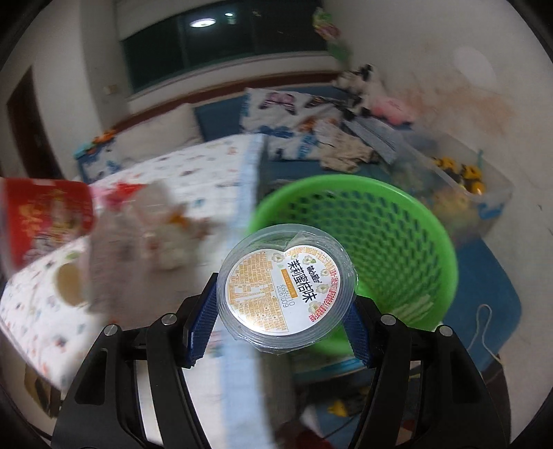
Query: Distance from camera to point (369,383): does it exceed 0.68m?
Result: No.
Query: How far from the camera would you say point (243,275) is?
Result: 0.10m.
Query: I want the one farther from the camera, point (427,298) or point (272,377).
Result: Point (427,298).
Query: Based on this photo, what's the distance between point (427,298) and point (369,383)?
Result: 0.25m.
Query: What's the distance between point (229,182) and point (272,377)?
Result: 0.32m.
